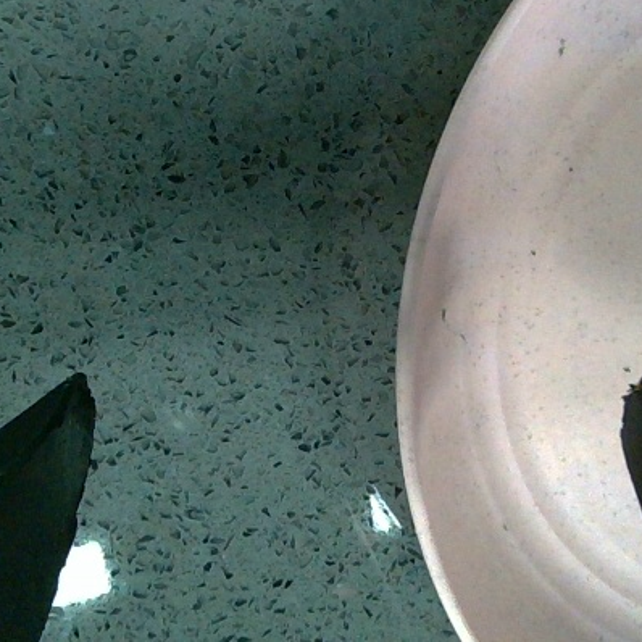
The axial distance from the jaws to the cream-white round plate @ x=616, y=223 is 49mm.
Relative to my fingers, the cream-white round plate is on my right.
